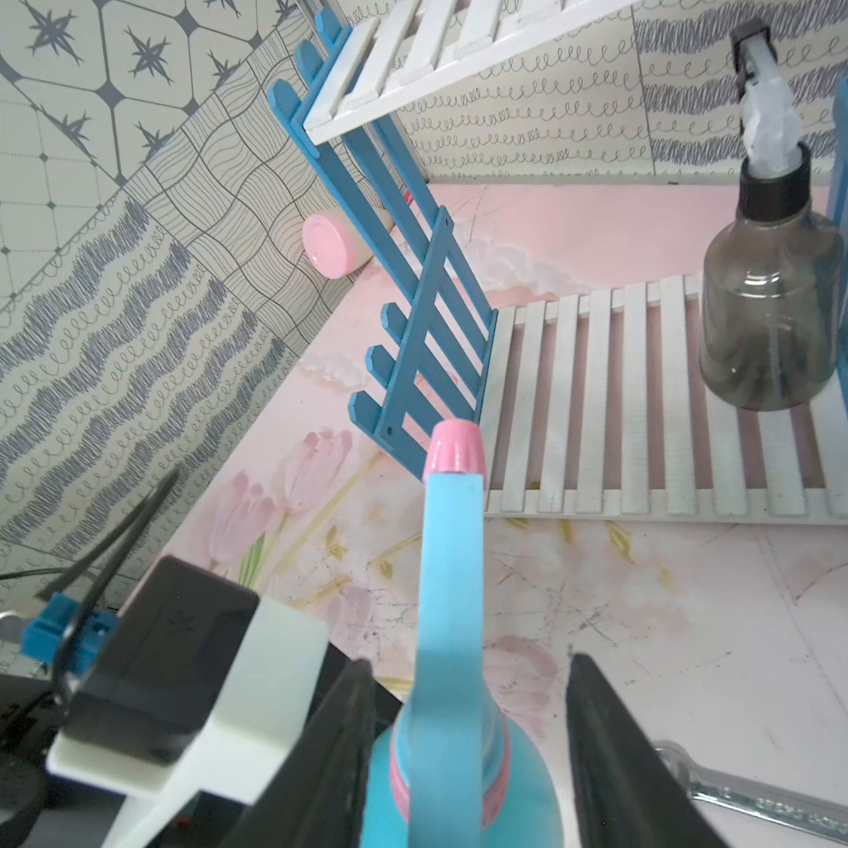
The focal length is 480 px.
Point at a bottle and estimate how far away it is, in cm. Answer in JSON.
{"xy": [774, 257], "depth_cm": 25.5}
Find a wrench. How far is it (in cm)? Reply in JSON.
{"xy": [826, 820], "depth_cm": 24.3}
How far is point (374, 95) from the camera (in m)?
0.24
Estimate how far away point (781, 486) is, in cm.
30.9
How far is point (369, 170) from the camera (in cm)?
32.6
